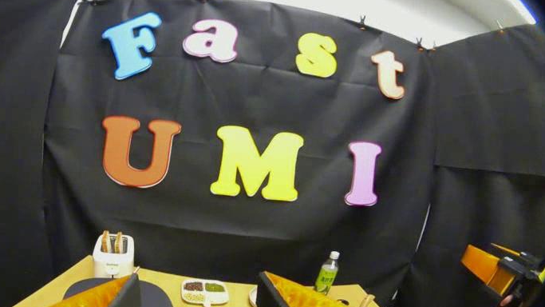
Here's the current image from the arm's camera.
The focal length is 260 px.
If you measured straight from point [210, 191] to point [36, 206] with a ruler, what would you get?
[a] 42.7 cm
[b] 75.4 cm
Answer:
b
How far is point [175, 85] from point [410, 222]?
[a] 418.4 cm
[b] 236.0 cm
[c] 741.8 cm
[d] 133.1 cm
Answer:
d
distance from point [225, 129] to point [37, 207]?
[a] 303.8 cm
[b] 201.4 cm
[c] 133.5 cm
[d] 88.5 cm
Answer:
d
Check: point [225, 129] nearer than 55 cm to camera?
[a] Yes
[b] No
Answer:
b
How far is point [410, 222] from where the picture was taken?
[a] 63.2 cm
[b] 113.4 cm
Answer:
b
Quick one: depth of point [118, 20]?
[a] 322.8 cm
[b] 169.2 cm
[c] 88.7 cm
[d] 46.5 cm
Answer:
c
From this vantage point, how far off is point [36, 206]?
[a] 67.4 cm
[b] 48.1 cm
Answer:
a
